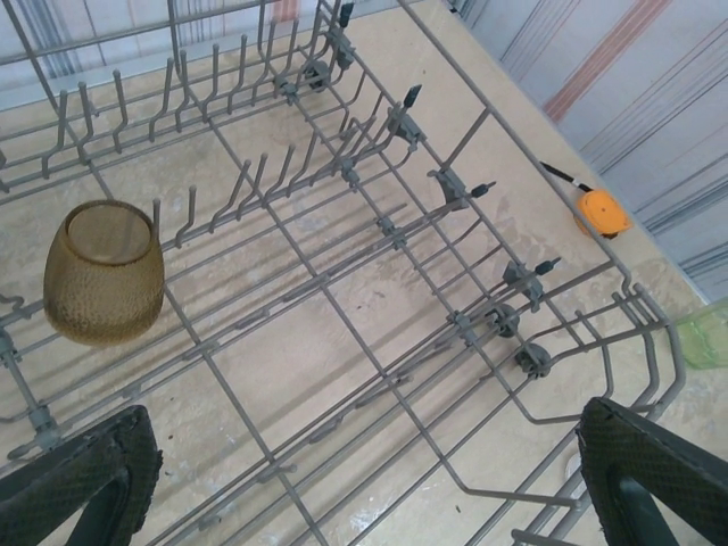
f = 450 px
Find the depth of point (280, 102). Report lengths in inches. Approx. 18 in
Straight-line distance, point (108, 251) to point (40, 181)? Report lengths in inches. Approx. 8 in
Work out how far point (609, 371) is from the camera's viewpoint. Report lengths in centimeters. Approx. 35 cm
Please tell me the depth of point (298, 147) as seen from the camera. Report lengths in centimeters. Approx. 48 cm
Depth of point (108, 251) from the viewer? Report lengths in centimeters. Approx. 25 cm
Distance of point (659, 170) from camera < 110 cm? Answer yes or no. Yes
